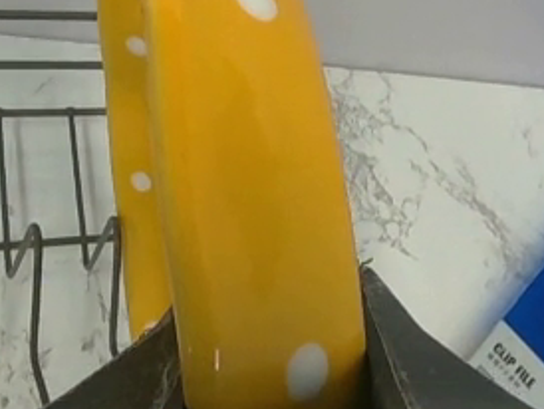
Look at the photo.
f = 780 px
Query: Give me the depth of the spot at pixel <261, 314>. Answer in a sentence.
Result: The depth is 9.3 centimeters.
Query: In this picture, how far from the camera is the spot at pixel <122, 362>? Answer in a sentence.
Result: The camera is 9.9 centimeters from the spot at pixel <122, 362>.
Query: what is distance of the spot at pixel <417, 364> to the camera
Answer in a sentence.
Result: Its depth is about 9.6 centimeters.
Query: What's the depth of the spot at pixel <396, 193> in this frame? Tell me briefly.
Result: Roughly 41.1 centimeters from the viewpoint.
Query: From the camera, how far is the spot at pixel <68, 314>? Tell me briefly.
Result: Around 33.5 centimeters.
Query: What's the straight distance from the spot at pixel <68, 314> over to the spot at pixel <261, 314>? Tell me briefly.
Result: approx 25.9 centimeters
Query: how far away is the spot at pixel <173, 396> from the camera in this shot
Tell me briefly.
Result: Around 8.8 centimeters.
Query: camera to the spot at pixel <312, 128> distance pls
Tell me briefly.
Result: Maybe 10.1 centimeters.
